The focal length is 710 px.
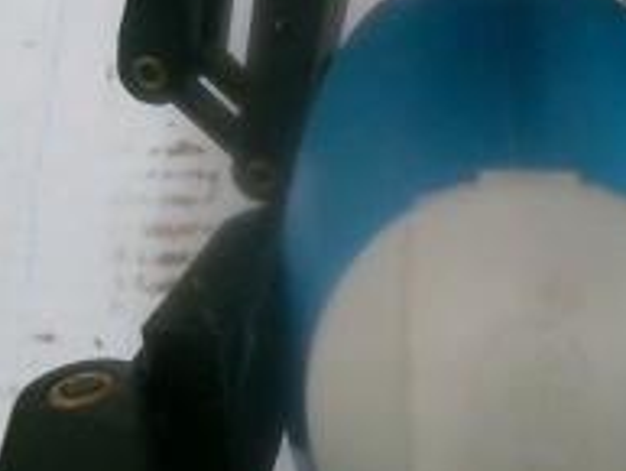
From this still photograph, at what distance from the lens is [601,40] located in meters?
0.072

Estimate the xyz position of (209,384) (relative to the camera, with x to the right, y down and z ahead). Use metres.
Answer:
(-0.010, 0.015, 0.074)

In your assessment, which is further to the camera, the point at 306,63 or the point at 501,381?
the point at 306,63

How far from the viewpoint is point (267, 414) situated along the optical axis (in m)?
0.085

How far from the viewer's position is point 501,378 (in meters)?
0.054

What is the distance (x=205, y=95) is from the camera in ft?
0.380

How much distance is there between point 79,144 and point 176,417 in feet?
0.842

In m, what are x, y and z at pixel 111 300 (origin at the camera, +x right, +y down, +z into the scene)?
(-0.080, 0.026, 0.302)

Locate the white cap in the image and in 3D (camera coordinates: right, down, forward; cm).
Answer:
[533, 378], at (1.7, 1.1, 5.3)

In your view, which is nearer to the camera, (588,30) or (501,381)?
(501,381)

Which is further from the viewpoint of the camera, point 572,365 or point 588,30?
point 588,30

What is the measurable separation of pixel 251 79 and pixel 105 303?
0.214 metres

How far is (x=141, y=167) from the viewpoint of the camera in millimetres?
305

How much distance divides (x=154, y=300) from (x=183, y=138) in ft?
0.222

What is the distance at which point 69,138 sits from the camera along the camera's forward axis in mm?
313

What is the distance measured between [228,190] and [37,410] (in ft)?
0.746

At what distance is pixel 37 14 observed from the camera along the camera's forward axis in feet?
1.057

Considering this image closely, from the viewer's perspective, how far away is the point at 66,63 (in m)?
0.317
